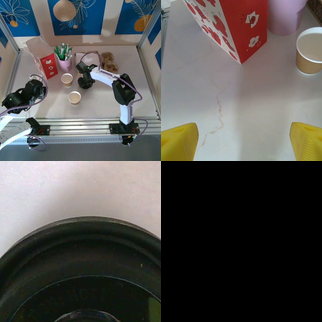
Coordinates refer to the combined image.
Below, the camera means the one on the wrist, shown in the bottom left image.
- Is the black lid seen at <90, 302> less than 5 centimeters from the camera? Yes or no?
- No.
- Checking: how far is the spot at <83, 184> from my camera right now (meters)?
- Around 0.124 meters.
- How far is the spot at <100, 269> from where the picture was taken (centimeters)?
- Around 7.5 centimeters.
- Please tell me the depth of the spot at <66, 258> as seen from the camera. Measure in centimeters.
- Around 7.8 centimeters.
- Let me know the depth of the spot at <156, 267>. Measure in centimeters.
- Around 8.6 centimeters.
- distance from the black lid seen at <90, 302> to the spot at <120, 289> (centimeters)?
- Around 1.0 centimeters.
